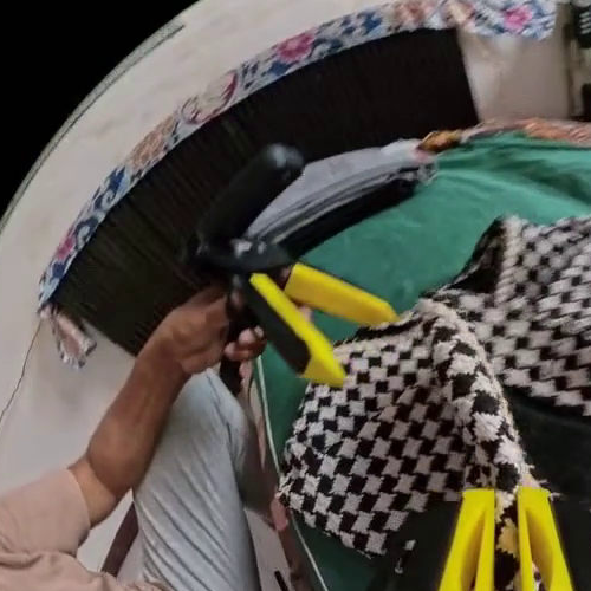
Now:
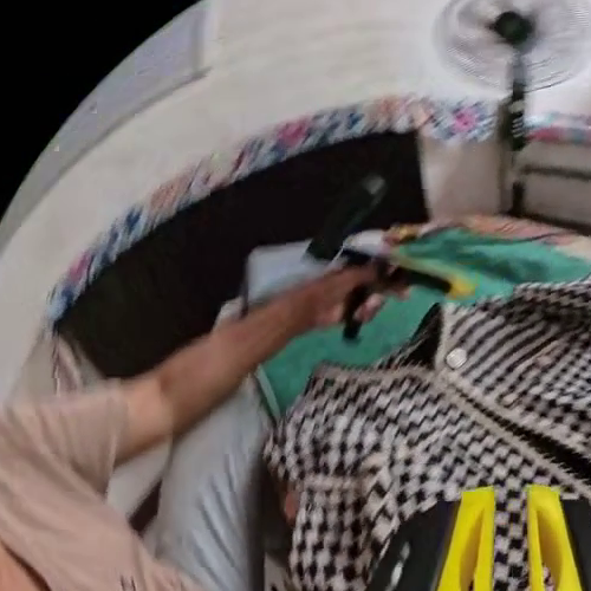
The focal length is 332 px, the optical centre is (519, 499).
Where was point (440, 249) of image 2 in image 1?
[488, 156]
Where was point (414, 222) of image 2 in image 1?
[456, 127]
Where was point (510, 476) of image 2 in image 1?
hidden
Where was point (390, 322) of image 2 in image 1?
[424, 257]
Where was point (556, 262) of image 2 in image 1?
out of view
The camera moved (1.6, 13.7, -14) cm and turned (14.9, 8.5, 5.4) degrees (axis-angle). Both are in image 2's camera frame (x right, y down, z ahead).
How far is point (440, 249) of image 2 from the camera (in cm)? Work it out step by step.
Match in image 1: (488, 156)
Lens distortion: too large to triangulate
Estimated depth ~ 90.7 cm
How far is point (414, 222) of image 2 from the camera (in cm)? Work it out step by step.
Match in image 1: (456, 127)
Lens distortion: too large to triangulate
Estimated depth ~ 111.9 cm
